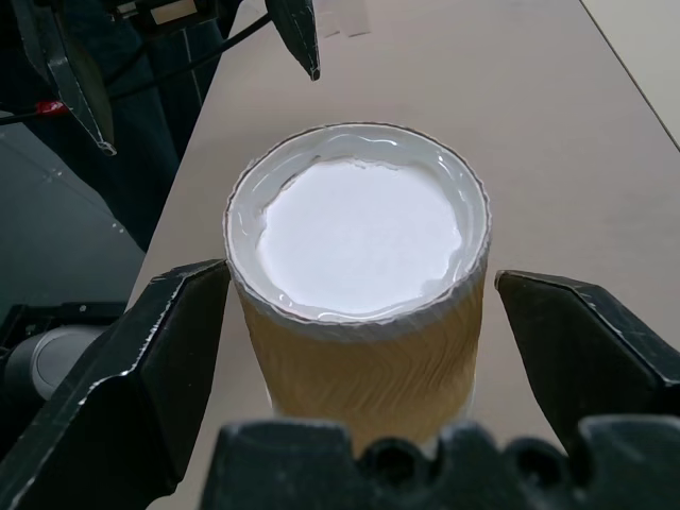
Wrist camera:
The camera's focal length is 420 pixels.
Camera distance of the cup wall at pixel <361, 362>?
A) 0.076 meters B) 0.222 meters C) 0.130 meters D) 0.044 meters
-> A) 0.076 meters
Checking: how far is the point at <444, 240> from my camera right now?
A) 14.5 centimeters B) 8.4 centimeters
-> B) 8.4 centimeters
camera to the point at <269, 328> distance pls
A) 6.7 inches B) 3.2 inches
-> B) 3.2 inches
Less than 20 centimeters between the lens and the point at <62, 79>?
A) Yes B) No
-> A) Yes
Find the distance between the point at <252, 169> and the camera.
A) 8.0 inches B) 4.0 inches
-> B) 4.0 inches
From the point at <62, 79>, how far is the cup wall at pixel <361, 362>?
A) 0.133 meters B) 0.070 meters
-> A) 0.133 meters
